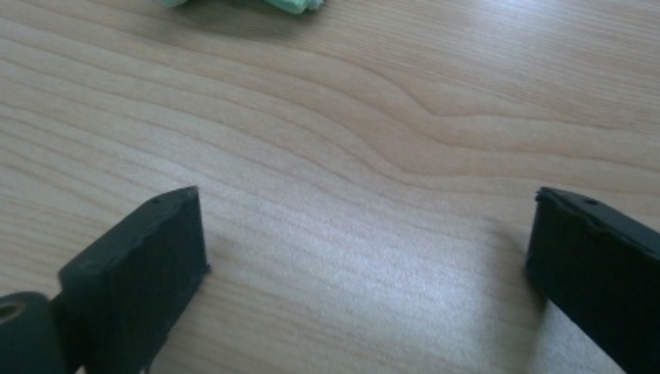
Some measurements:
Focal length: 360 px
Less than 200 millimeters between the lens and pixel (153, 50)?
yes

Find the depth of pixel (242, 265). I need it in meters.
approx. 0.098 meters

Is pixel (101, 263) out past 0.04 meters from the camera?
yes

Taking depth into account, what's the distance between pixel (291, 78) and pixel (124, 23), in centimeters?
approx. 7.6 centimeters

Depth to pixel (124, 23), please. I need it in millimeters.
approx. 143 millimeters

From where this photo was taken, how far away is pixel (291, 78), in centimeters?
approx. 12.8 centimeters

